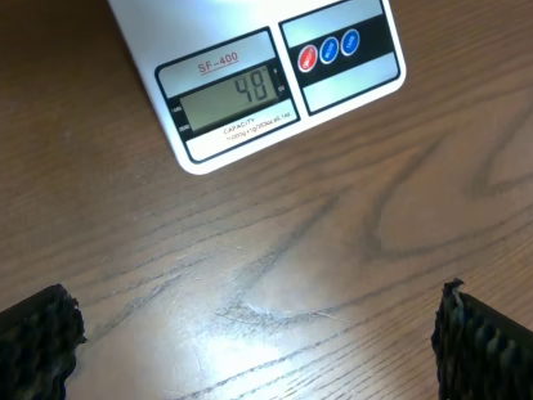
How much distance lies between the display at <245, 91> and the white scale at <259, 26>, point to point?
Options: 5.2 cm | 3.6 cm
3.6 cm

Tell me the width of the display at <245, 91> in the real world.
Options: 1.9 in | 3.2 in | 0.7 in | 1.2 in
0.7 in

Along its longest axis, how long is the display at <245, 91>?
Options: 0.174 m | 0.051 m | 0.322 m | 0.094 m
0.051 m

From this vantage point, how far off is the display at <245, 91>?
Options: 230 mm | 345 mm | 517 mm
230 mm

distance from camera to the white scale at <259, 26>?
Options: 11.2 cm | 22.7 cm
22.7 cm

